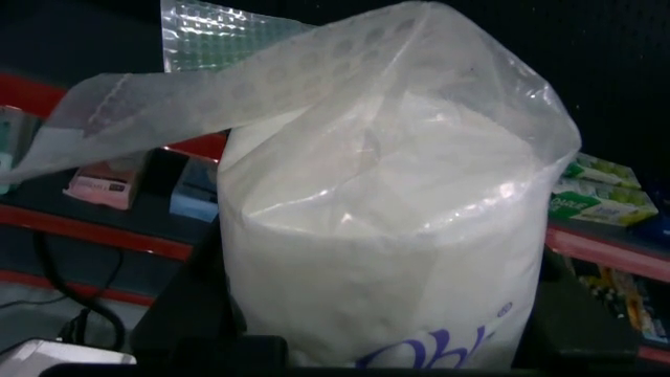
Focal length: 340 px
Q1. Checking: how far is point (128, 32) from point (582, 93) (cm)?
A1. approx 73.4 centimeters

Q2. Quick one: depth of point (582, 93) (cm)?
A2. 61.8 centimeters, roughly.

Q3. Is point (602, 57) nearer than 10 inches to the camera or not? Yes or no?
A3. no

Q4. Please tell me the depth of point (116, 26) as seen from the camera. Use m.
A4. 0.435 meters or so.

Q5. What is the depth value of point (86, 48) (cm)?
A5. Roughly 40.7 centimeters from the viewpoint.

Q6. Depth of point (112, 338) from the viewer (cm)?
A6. Looks like 99.0 centimeters.

